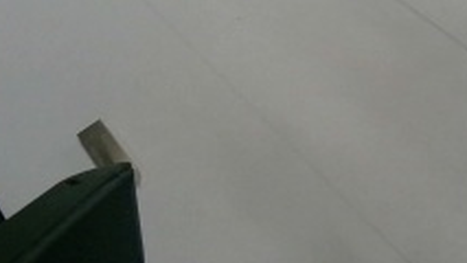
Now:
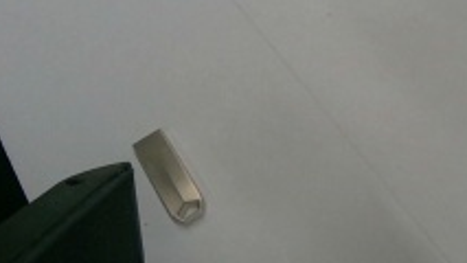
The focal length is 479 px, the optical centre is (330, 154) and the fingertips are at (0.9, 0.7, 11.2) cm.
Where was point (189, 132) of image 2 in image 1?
[126, 121]
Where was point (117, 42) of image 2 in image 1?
[61, 56]
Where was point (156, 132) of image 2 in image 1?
[97, 122]
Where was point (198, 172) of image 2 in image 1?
[136, 154]
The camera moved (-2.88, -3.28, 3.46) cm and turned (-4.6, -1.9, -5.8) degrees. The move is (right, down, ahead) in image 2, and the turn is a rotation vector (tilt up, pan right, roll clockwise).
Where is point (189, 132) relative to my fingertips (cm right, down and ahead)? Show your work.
In image 1: (126, 121)
Lens distortion: small
Without the rotation = (126, 121) rotated by (4.6, 1.9, 5.8) degrees = (149, 63)
Disparity in y = 63 - 132 = -69 px
Pixels from centre = 63 - 154 = -91 px
Depth = (focal length * move down - pixels from centre * move ahead) / disparity = (479 * (-3.28) - (-91) * 3.46) / (-69) = (-1571.12 - (-314.86)) / (-69) = -1256.26 / (-69) = 18.2 cm
Right of the camera = (x - centre x) * depth / focal length = (189 - 330) * 18.2 / 479 = -5.4 cm
Down from the camera = (y - centre y) * depth / focal length = (132 - 154) * 18.2 / 479 = -0.8 cm
From the fingertips = (right, down, depth) - fingertips = (-5.4, -0.8, 18.2) - (0.9, 0.7, 11.2) = (-6.3, -1.5, 7.0) cm
Between the fingers? no
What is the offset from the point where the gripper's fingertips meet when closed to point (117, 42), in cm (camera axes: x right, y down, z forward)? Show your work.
In image 1: (61, 56)
Lens distortion: small
Without the rotation = (61, 56) rotated by (4.6, 1.9, 5.8) degrees = (89, -9)
Disparity in y = -9 - 42 = -51 px
Pixels from centre = -9 - 154 = -163 px
Depth = (focal length * move down - pixels from centre * move ahead) / disparity = (479 * (-3.28) - (-163) * 3.46) / (-51) = (-1571.12 - (-563.98)) / (-51) = -1007.14 / (-51) = 19.7 cm
Right of the camera = (x - centre x) * depth / focal length = (117 - 330) * 19.7 / 479 = -8.8 cm
Down from the camera = (y - centre y) * depth / focal length = (42 - 154) * 19.7 / 479 = -4.6 cm
From the fingertips = (right, down, depth) - fingertips = (-8.8, -4.6, 19.7) - (0.9, 0.7, 11.2) = (-9.7, -5.3, 8.5) cm
Between the fingers? no
